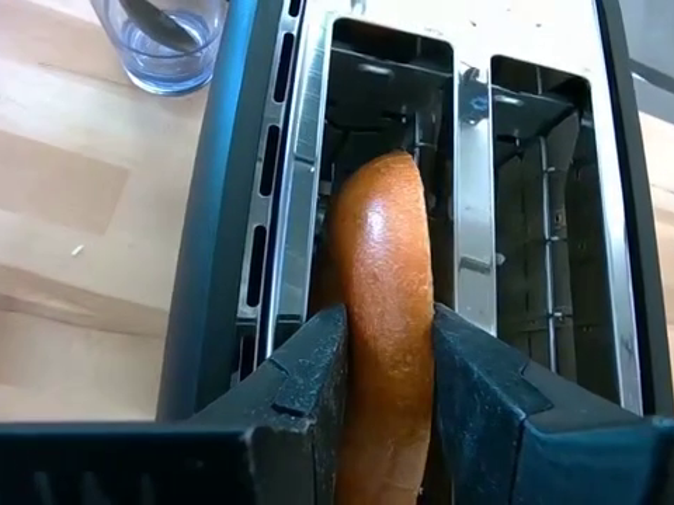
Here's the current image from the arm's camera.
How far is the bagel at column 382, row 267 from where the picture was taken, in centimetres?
9.7 centimetres.
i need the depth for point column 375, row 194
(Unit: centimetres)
10.4 centimetres.
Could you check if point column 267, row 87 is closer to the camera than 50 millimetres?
No.
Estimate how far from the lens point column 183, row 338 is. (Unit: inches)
3.9 inches.
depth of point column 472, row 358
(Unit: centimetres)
7.7 centimetres.
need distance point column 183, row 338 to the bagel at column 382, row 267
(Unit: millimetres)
46 millimetres.
